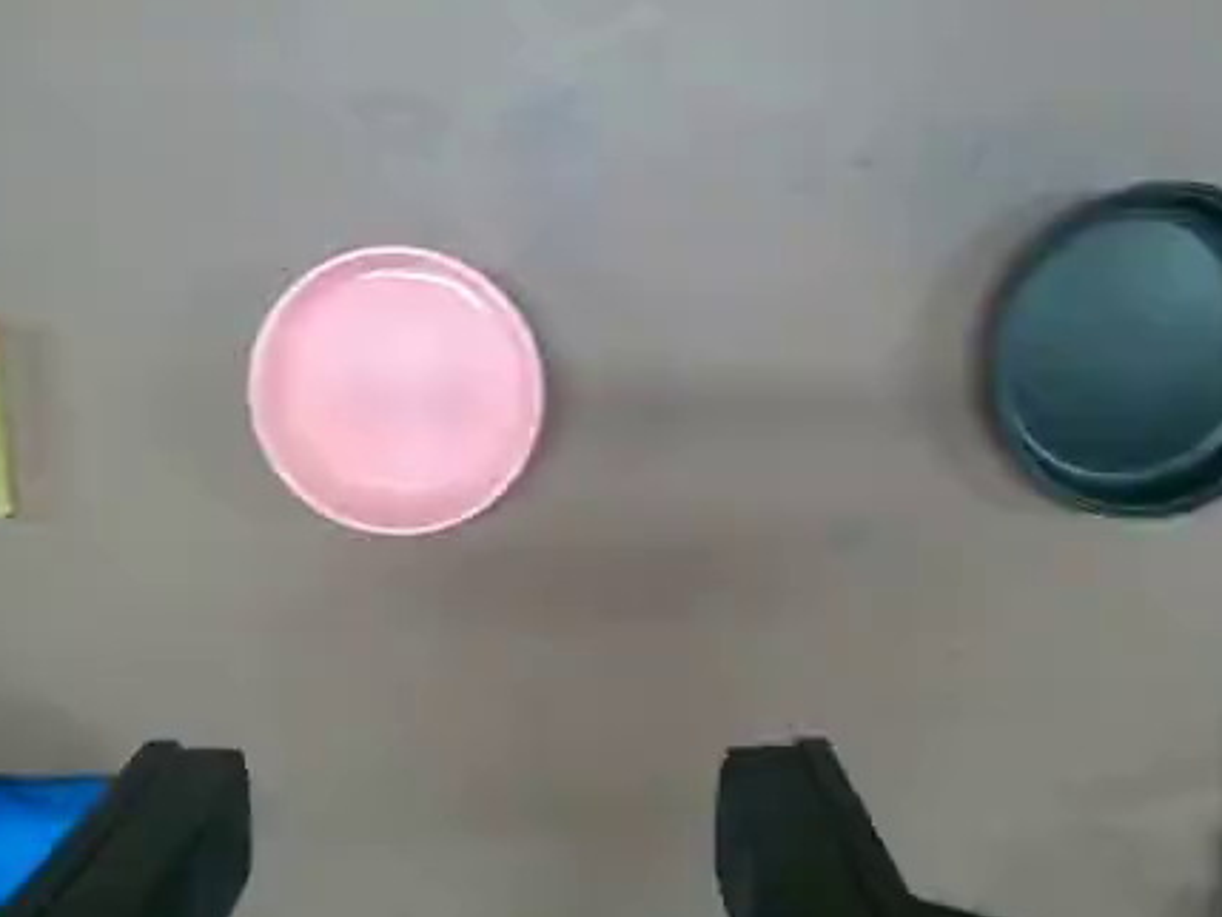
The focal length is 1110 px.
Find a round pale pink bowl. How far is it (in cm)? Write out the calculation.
Position in the image: (397, 391)
Endpoints: (249, 390), (545, 390)
Apparent span = 545 - 249 = 296 px
Real span ~ 13.7 cm
Distance = focal length * real span / apparent span = 1110 * 13.7 / 296 = 51.4 cm
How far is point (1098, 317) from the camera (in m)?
0.550
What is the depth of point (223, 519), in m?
0.575
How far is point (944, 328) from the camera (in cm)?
55.4
